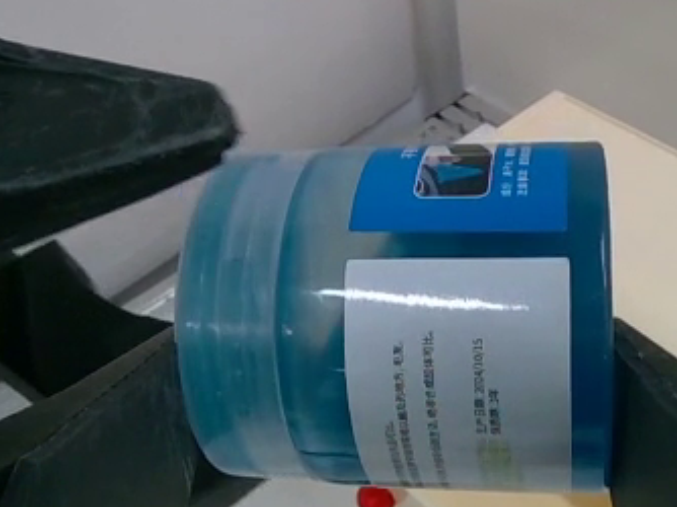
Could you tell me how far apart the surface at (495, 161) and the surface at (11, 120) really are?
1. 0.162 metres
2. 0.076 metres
2
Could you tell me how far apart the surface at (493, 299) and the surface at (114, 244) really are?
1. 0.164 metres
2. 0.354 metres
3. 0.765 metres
3
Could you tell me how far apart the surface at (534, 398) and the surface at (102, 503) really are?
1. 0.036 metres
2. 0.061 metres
2
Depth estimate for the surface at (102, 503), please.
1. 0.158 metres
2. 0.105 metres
2
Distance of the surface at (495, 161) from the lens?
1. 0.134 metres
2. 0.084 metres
1
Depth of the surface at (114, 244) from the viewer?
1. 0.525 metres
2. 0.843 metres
2
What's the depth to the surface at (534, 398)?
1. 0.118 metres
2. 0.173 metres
1
